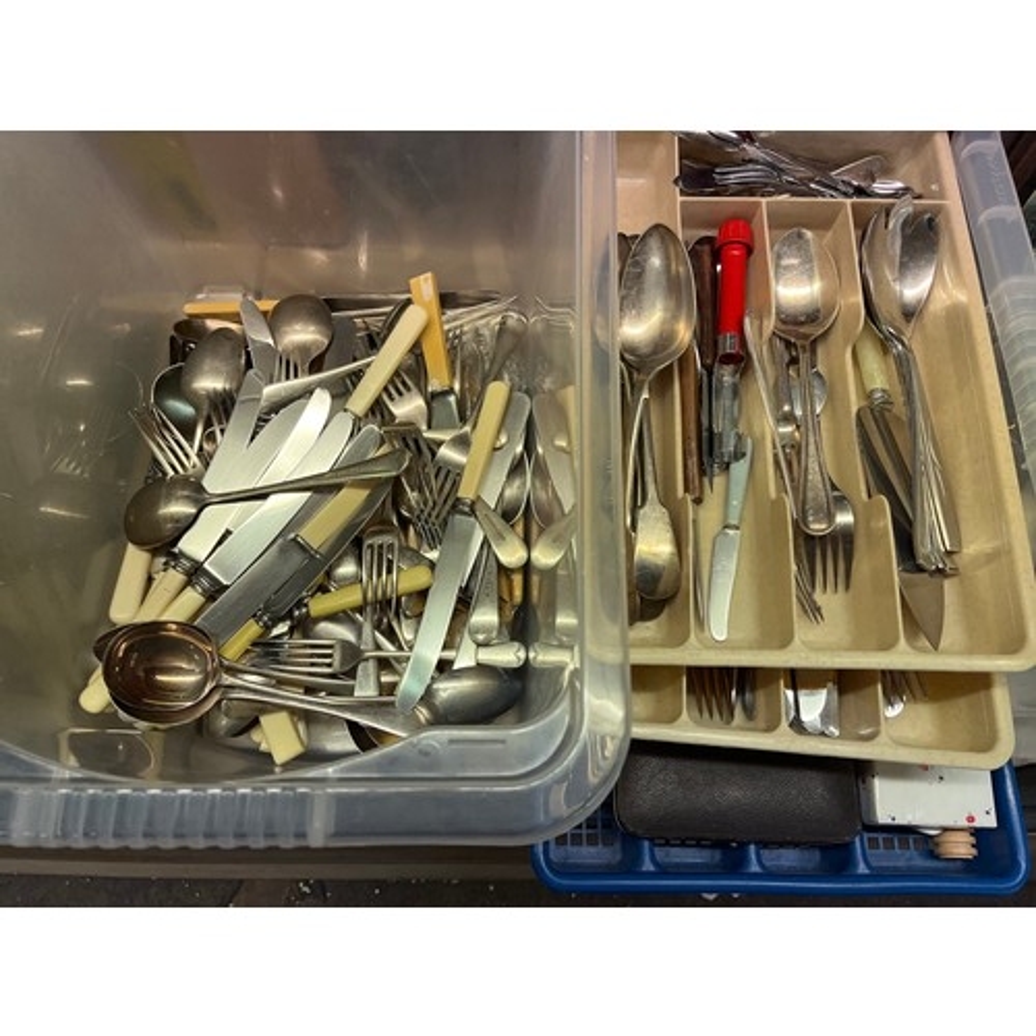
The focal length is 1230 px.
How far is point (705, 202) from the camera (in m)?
0.88
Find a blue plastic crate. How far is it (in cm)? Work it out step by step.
Pixel: (790, 865)
Edge pixels: (533, 865), (1026, 856)
Apparent size = √((1026 - 533)² + (865 - 856)²) = 493 px
True size ≈ 33.9 cm
Distance from the camera = focal length · true size / apparent size = 1230 · 33.9 / 493 = 84.6 cm
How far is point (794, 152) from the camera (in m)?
0.94
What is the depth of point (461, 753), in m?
0.70
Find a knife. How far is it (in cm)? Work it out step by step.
Pixel: (454, 548)
Edge pixels: (409, 709), (504, 382)
Apparent size = √((504 - 409)² + (709 - 382)²) = 341 px
True size ≈ 22.7 cm
Distance from the camera = focal length · true size / apparent size = 1230 · 22.7 / 341 = 81.9 cm
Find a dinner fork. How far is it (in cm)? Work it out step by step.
Pixel: (376, 595)
Edge pixels: (363, 697), (386, 519)
Apparent size = √((386 - 363)² + (697 - 519)²) = 179 px
True size ≈ 12.1 cm
Distance from the camera = focal length · true size / apparent size = 1230 · 12.1 / 179 = 83.1 cm
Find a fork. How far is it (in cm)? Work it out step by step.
Pixel: (353, 653)
Edge pixels: (249, 655), (525, 653)
Apparent size = √((525 - 249)² + (655 - 653)²) = 276 px
True size ≈ 18.2 cm
Distance from the camera = focal length · true size / apparent size = 1230 · 18.2 / 276 = 81.1 cm
